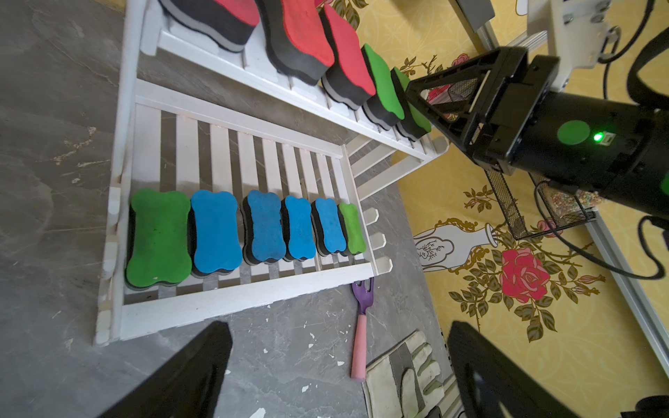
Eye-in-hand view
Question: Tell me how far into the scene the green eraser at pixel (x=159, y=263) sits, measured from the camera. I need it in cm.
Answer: 16.9 cm

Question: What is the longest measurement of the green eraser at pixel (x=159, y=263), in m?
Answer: 0.066 m

